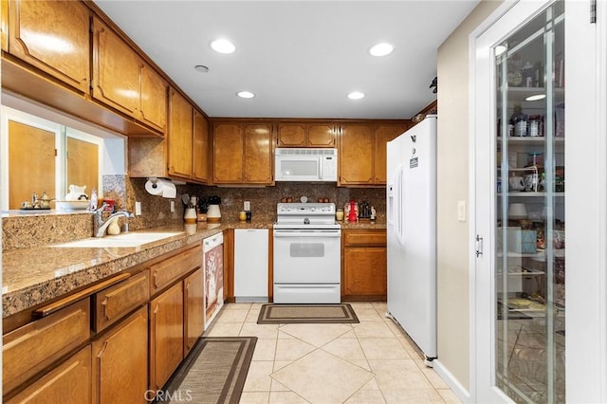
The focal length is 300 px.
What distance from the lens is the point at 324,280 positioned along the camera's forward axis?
330 cm

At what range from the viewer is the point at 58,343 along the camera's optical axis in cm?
101

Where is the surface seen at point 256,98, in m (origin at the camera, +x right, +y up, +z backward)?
(-0.46, 1.03, -2.93)

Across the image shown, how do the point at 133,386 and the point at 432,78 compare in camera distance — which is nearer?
the point at 133,386

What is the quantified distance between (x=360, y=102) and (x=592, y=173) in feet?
7.50

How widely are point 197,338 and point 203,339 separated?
0.55 feet

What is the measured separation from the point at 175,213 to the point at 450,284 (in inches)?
112

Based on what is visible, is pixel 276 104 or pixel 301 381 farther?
pixel 276 104

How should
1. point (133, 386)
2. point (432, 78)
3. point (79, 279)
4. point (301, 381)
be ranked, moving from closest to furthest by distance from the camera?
point (79, 279) < point (133, 386) < point (301, 381) < point (432, 78)

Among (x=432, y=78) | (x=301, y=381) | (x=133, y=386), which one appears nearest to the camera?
(x=133, y=386)

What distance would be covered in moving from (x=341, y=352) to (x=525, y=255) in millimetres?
1470

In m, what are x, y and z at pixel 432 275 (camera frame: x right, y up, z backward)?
(0.88, -0.51, -2.04)

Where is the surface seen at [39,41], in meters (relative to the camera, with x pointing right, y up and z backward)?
(-1.13, 0.69, -1.27)

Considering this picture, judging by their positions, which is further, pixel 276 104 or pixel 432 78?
pixel 276 104

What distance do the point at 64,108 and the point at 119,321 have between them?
1.28m

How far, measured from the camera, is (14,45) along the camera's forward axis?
1.18 metres

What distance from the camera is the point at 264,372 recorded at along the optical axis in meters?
2.02

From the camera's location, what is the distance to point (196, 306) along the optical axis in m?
2.30

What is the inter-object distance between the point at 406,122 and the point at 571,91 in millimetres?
2638

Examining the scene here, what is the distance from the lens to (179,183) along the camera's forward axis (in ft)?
11.2

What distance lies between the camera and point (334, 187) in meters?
3.97

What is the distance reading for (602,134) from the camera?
99 cm

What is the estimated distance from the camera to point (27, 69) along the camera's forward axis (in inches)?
49.5
